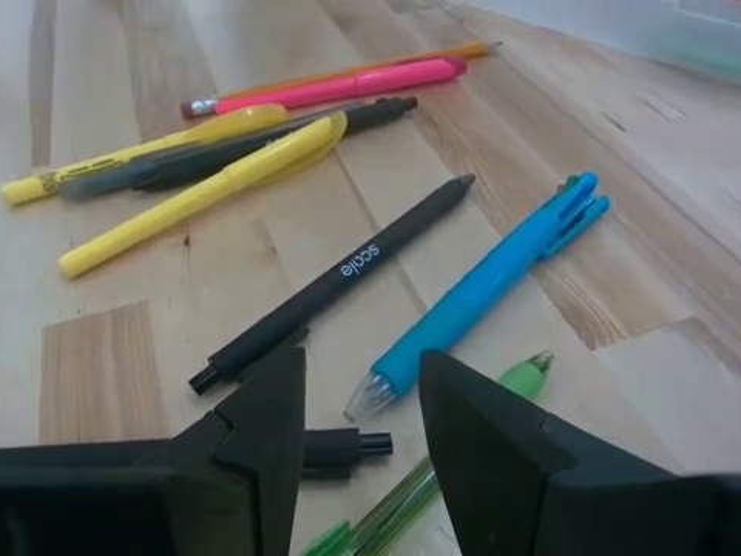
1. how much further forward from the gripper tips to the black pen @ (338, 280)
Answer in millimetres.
74 mm from the fingertips.
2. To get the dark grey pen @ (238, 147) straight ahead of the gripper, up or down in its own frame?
You'd move up.
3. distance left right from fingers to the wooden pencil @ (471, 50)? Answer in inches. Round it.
Something like 3 in right.
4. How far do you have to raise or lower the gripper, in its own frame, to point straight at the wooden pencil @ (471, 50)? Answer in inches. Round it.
Move the gripper 3 in up.
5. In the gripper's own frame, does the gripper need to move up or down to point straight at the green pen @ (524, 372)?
The gripper should go down.
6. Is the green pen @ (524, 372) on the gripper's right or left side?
Right.
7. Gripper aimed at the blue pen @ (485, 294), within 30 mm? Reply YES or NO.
NO
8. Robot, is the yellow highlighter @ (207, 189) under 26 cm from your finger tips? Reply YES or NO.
YES
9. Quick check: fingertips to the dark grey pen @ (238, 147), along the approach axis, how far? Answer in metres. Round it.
Around 0.14 m forward.
